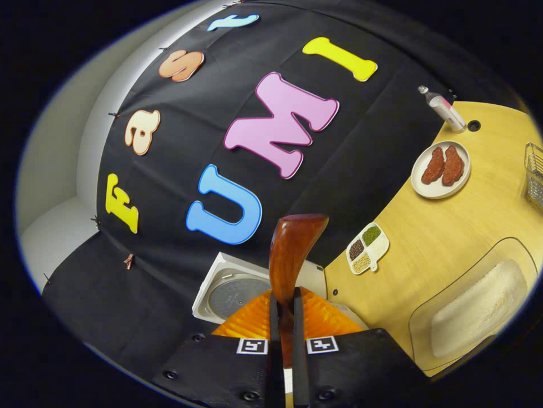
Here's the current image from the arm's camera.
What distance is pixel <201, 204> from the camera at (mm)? approx. 756 millimetres
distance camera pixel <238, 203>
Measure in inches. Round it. approx. 29 inches
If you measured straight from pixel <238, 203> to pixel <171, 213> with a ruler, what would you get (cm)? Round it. approx. 37 centimetres
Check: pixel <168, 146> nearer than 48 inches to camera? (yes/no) yes
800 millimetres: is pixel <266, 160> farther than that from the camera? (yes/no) no
